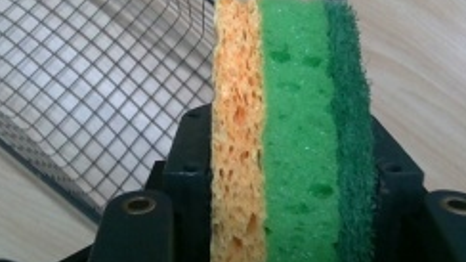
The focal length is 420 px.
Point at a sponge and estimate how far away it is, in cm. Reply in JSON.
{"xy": [293, 134], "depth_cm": 7.4}
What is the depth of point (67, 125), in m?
0.299
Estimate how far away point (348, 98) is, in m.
0.076
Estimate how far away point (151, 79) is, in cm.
31.7
